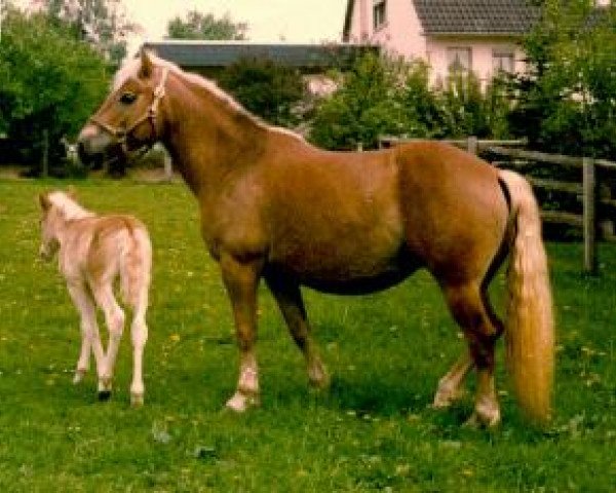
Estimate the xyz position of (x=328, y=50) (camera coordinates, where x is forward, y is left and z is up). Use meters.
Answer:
(44.16, -0.75, 7.32)

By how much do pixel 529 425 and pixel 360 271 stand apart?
1.64 m

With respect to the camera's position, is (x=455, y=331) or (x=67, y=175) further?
(x=67, y=175)

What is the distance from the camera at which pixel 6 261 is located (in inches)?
687

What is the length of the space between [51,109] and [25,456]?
34.9 metres

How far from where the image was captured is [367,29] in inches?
2176

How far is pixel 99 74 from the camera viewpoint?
4384 centimetres

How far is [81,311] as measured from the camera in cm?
976

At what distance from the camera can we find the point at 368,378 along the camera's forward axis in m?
9.84

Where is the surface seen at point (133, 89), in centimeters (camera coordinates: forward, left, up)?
(887, 131, 118)

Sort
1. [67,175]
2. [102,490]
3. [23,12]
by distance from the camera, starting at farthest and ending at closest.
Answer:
1. [23,12]
2. [67,175]
3. [102,490]

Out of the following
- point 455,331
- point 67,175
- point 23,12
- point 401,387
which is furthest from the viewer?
point 23,12

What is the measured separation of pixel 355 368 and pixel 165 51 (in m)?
48.3

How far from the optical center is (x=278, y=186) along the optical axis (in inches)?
343

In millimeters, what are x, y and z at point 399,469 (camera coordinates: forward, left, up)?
(6930, -539, -1311)

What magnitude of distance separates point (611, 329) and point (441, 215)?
4684 mm

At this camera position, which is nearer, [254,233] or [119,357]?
[254,233]

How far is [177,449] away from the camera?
24.5ft

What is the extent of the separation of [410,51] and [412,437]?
41832 mm

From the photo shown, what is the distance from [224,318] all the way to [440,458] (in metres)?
6.06

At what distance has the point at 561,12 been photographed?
720 inches

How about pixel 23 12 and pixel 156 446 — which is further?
pixel 23 12

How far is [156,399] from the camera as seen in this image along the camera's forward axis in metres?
9.11
